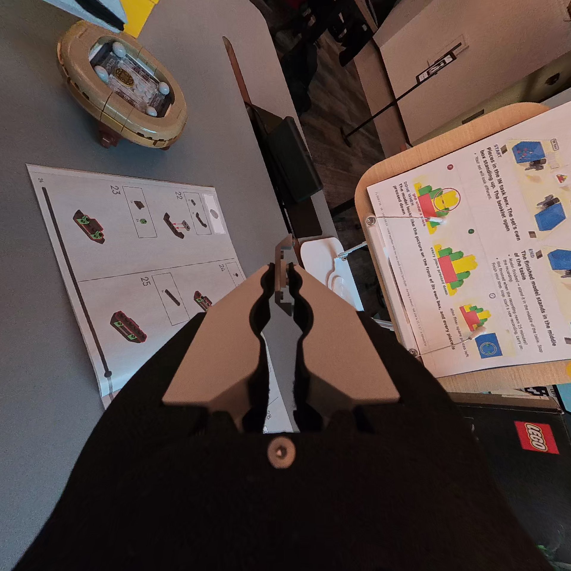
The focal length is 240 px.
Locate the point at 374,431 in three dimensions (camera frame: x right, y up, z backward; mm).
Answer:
(21, -35, -57)

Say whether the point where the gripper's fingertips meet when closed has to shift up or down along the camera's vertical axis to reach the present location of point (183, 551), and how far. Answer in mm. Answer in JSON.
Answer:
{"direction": "down", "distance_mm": 56}

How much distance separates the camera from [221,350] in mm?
78

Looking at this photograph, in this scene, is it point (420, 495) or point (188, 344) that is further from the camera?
point (188, 344)

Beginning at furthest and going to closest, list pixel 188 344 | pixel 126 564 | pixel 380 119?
pixel 380 119
pixel 188 344
pixel 126 564

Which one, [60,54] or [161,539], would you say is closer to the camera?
[161,539]

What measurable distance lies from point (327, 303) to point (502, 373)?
0.356 m

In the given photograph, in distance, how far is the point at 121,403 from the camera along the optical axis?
0.208 feet

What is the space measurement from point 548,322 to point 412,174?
0.801 ft

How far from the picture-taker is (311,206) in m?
0.501

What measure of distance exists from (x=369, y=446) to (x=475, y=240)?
351 millimetres

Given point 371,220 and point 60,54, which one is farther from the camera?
point 371,220

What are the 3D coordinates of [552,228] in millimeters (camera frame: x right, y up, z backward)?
(310, 66, -278)

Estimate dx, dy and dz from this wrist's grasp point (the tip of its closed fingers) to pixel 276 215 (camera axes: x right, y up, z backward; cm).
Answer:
(-1.4, 10.6, -25.5)

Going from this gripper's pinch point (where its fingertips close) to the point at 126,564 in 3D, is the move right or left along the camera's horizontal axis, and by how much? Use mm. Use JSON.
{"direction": "left", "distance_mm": 23}

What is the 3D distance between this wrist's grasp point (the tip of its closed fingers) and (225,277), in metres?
0.163

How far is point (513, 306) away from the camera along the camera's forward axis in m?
0.299

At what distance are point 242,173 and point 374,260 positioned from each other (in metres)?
0.240

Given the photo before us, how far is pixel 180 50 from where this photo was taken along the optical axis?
1.106 ft

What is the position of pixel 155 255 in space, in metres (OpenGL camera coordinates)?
(-0.133, 0.031, -0.246)

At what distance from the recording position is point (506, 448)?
0.792 feet

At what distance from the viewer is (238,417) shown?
2.95 inches

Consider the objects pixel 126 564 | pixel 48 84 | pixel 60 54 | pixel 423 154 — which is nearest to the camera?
pixel 126 564

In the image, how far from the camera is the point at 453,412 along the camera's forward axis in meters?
0.061

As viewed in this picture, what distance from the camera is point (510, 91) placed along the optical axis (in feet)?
16.380

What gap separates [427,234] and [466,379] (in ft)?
0.665
